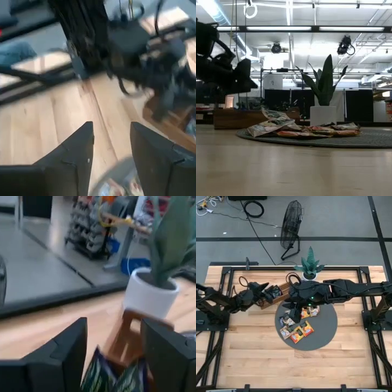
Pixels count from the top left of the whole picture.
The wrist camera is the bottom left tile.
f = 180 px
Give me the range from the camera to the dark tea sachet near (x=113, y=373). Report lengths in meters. 0.152 m
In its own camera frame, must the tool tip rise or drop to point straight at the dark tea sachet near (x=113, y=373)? down
